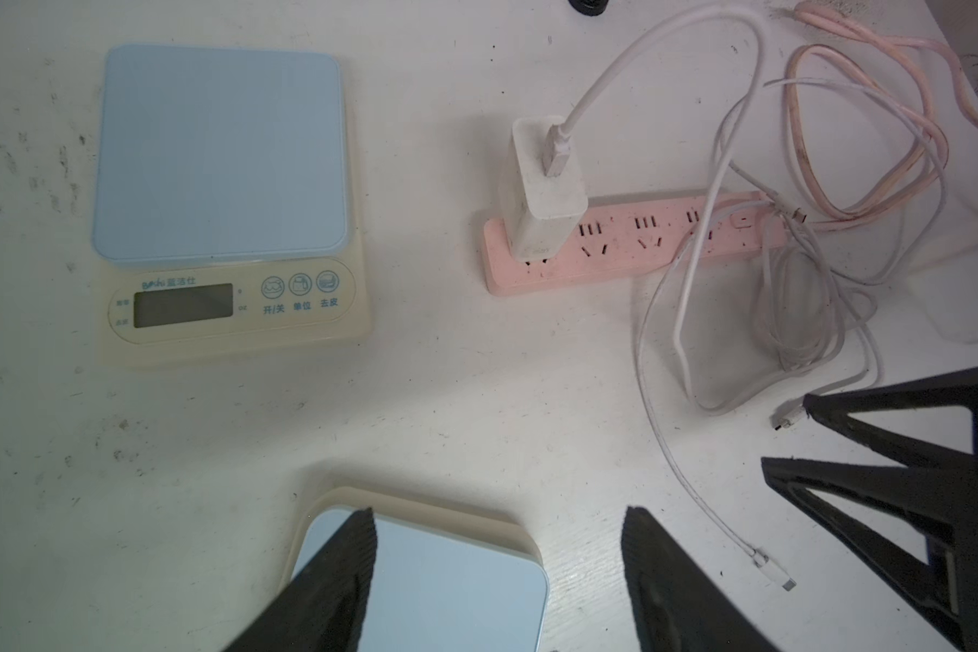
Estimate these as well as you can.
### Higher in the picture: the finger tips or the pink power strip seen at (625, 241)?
The pink power strip seen at (625, 241) is higher in the picture.

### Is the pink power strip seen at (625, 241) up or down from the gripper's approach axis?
It's up.

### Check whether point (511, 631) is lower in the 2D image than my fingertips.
Yes.

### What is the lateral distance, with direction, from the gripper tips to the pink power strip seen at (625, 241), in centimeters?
That's 8.4 cm right.

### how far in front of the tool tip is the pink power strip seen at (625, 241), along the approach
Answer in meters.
0.182 m or so.

